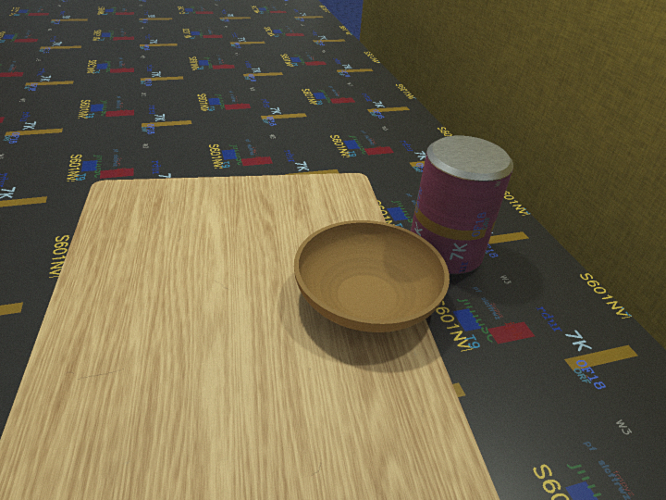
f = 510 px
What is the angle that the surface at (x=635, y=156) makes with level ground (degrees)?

About 90 deg

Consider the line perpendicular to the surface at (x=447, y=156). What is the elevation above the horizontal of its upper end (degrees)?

About 90 deg

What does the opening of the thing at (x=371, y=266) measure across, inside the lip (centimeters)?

About 12.2 centimeters

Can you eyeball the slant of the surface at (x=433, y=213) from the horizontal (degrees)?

About 90 deg

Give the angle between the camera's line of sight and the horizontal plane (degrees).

About 39 deg

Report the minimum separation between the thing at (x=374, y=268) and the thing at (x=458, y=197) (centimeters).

About 0.5 centimeters

